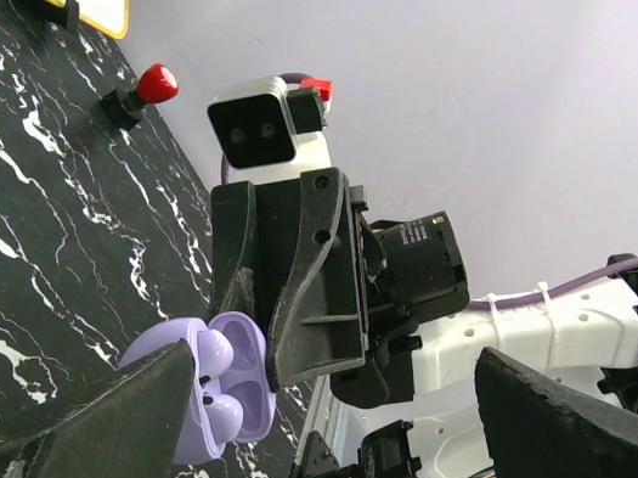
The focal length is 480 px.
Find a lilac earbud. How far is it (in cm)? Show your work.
Pixel: (216, 353)
Edges: (213, 330), (218, 378)
Size in the image = √((218 − 213)² + (378 − 330)²) = 48 px
Actual size ≈ 1.6 cm
Depth = focal length × actual size / size in the image = 480 × 1.6 / 48 = 16.0 cm
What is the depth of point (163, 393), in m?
0.13
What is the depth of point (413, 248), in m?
0.31
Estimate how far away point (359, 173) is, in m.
0.66
